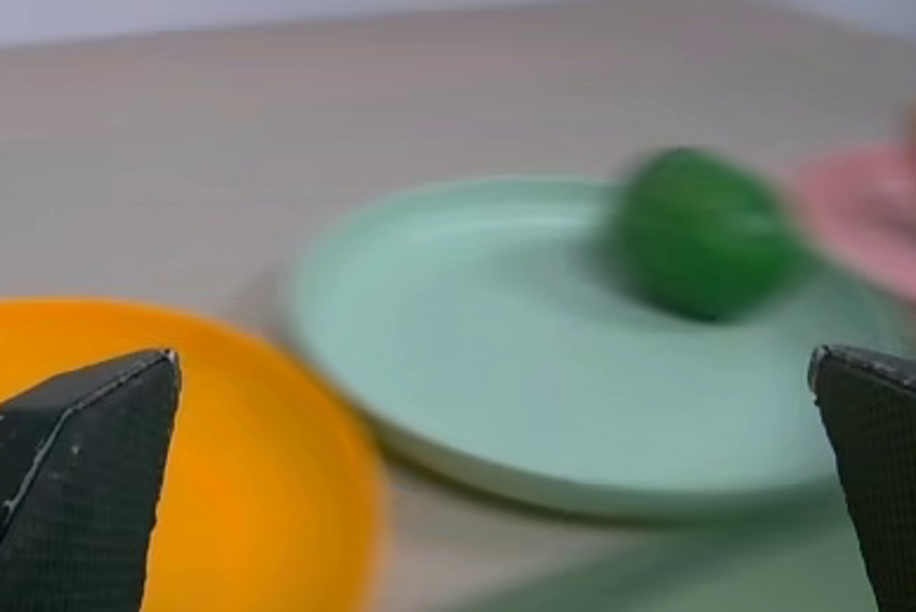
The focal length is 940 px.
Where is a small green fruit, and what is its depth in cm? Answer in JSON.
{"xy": [709, 246], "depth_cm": 31.2}
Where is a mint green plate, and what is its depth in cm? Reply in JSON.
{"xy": [463, 308], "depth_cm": 33.8}
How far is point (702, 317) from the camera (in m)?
0.330
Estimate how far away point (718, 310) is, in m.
0.322
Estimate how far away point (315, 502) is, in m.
0.228
